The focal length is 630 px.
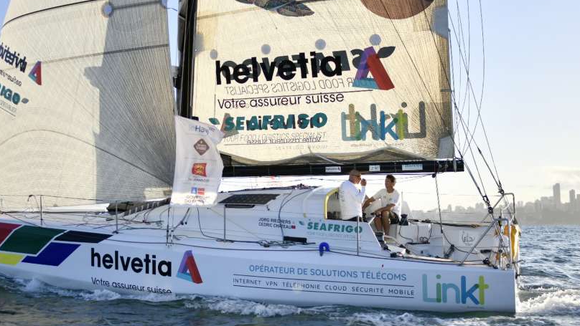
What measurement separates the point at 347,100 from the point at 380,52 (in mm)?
952

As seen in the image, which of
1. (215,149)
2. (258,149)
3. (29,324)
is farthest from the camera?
(258,149)

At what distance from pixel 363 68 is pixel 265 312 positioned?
4400mm

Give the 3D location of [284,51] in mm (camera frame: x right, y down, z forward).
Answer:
(-92, -1895, 10538)

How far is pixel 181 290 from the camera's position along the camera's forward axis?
29.1ft

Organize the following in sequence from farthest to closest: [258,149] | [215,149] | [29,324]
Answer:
1. [258,149]
2. [215,149]
3. [29,324]

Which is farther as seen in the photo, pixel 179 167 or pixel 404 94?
pixel 404 94

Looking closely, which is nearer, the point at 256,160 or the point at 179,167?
the point at 179,167

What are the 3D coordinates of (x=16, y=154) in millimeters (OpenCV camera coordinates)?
(-4637, -144, 10463)

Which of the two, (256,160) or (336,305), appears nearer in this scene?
(336,305)

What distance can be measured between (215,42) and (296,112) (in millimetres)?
1907

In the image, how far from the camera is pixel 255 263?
8.59 metres

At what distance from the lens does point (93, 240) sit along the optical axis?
9331 mm

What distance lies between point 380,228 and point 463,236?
133 centimetres

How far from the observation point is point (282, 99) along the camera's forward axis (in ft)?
34.7

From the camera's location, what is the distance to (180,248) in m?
8.98

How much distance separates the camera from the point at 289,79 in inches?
416

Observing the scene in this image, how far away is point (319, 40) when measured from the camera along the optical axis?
10.4 metres

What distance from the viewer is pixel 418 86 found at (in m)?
10.2

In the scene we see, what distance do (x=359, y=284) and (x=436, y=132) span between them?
124 inches

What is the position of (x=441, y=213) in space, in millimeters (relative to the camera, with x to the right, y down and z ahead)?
(2427, 811, 10179)

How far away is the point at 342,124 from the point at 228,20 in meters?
2.67

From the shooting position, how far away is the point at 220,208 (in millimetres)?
9713
